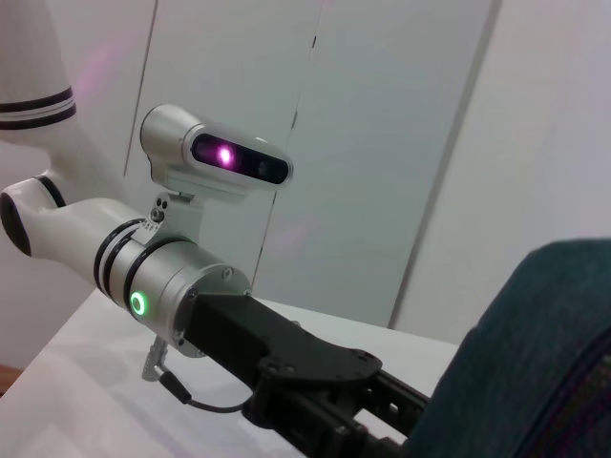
(1) How far away from the viewer does pixel 129,38 sit?
Solution: The camera is 109.3 cm from pixel 129,38.
(2) Between pixel 444,176 and pixel 492,262, which is nearer the lens?
Solution: pixel 492,262
(3) How far does the camera sit from pixel 571,207?
Solution: It's roughly 73.3 cm from the lens.
(4) If I drew a straight line from pixel 492,262 to pixel 571,207, how long would it be?
Solution: It's about 18.1 cm.
(5) For the log: distance between pixel 334,112 and pixel 398,257?
Solution: Roughly 31.1 cm.
